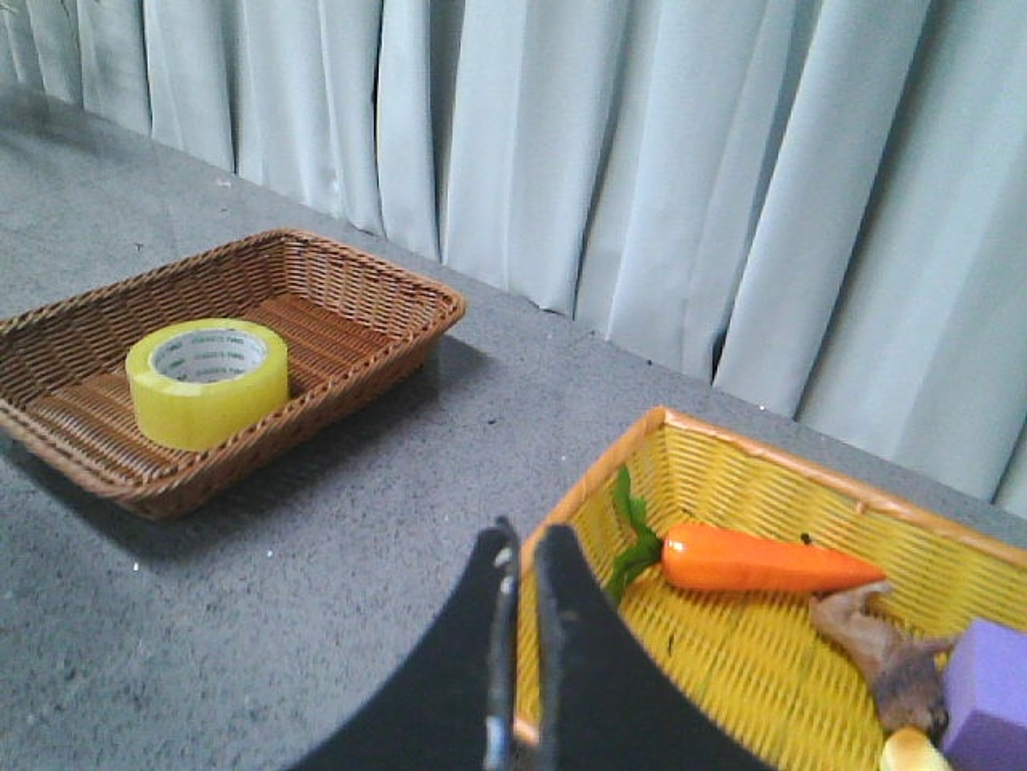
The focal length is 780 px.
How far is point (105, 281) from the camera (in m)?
0.782
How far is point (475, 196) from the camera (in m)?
0.812
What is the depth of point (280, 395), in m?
0.578
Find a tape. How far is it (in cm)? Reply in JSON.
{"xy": [183, 402], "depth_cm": 53.6}
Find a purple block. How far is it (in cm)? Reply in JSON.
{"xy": [986, 673], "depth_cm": 40.2}
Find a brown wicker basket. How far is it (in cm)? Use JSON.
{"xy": [358, 320], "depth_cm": 74.0}
